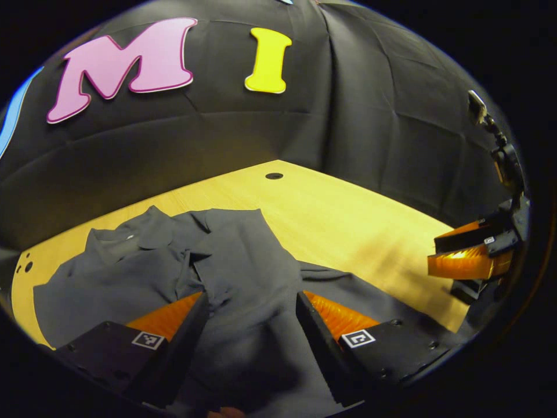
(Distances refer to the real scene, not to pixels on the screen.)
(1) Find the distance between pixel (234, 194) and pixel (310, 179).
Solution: 23.1 cm or so.
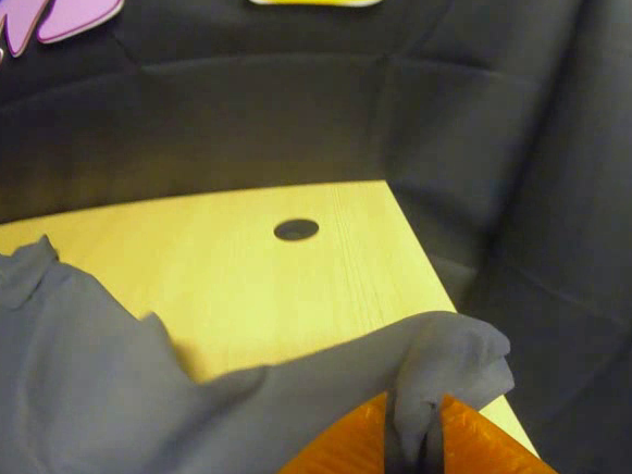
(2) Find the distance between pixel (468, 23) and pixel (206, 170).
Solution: 42.2 cm or so.
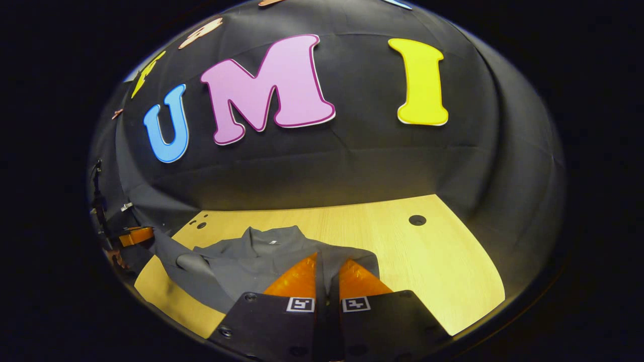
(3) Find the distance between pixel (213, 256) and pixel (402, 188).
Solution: 65.6 cm or so.
